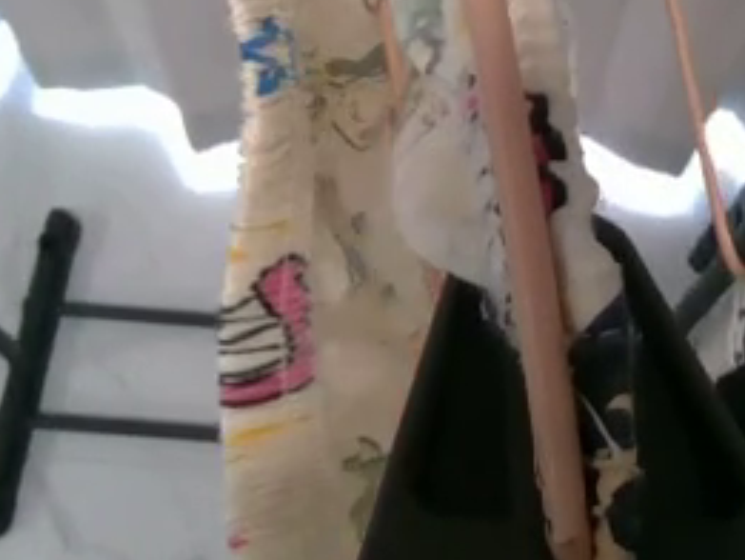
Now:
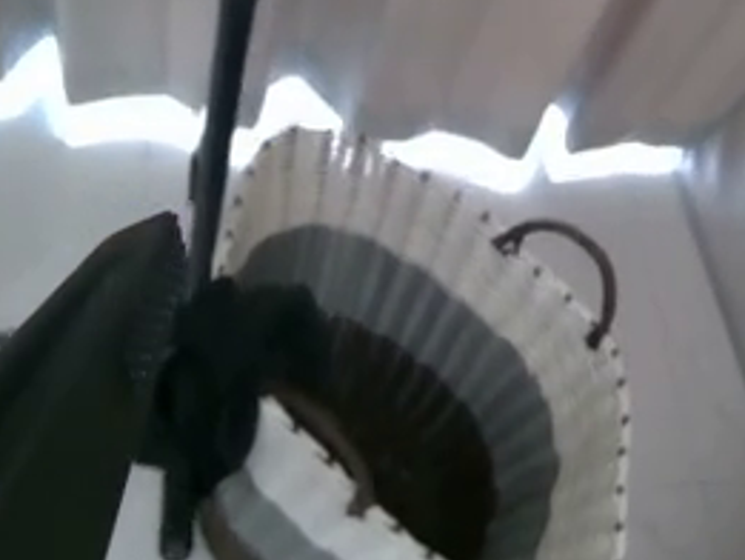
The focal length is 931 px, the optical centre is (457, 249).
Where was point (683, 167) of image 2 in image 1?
out of view
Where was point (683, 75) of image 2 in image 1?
out of view
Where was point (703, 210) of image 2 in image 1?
out of view
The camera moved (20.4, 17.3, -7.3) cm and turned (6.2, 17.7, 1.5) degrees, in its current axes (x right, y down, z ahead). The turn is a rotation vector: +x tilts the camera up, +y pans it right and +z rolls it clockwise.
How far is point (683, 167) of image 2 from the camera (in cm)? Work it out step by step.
Same point in image 1: out of view, so can't triangulate
Depth ≈ 167.4 cm
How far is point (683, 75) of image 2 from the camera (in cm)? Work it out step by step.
Same point in image 1: out of view, so can't triangulate
Depth ≈ 149.6 cm
